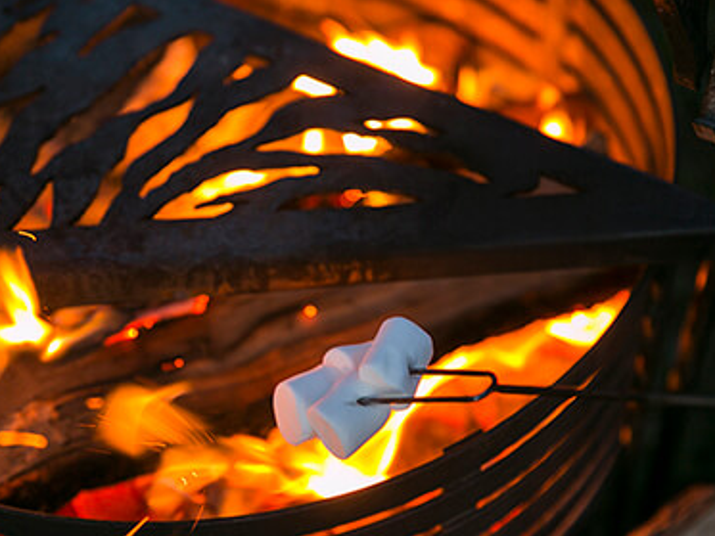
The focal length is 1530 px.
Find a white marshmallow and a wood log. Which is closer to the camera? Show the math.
White marshmallow: pixel (395, 358), depth ≈ 60.0 cm
Wood log: pixel (211, 358), depth ≈ 72.9 cm
Depths: 60.0 < 72.9
Answer: white marshmallow
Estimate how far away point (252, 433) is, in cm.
69.4
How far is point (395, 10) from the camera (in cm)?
93.3
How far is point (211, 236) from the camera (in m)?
0.650
